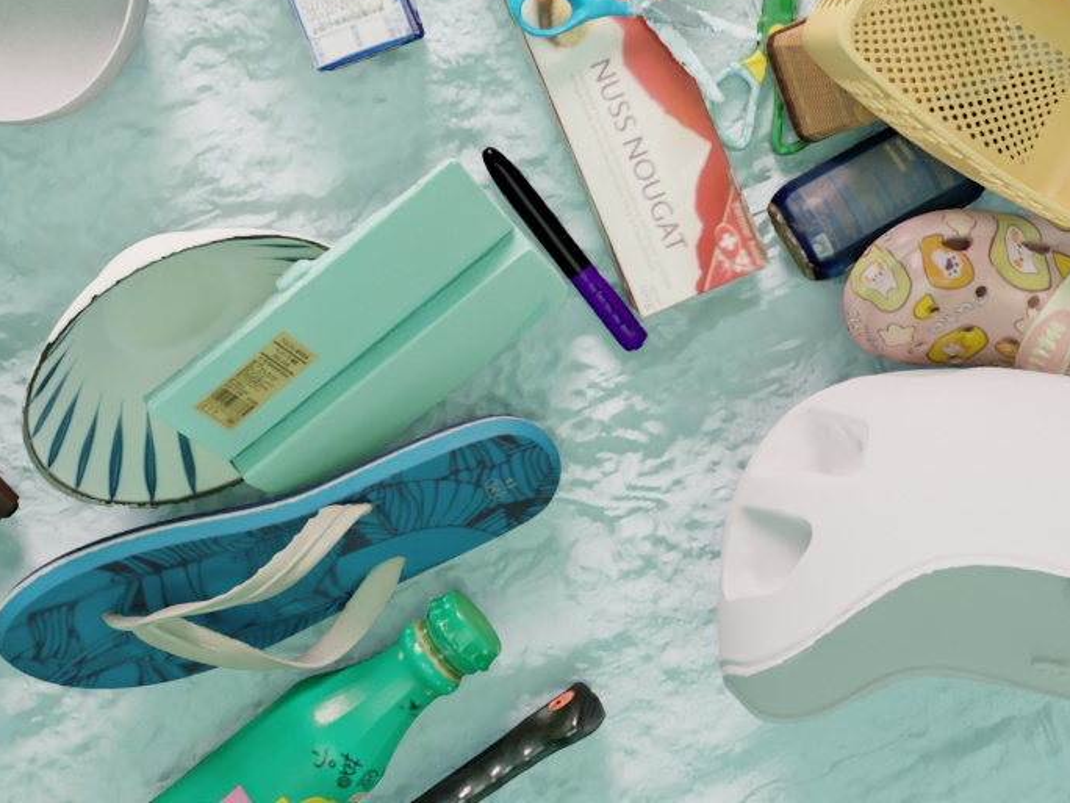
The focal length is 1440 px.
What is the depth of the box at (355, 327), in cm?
70.8
